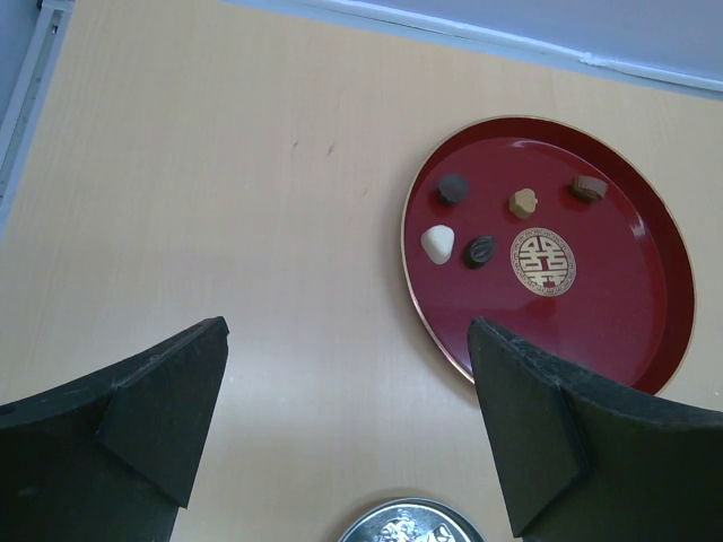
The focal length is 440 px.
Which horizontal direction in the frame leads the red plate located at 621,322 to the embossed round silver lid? Left.
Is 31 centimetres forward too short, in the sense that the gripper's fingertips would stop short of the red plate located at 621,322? Nope.
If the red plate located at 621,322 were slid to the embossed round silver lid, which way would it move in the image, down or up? Down.
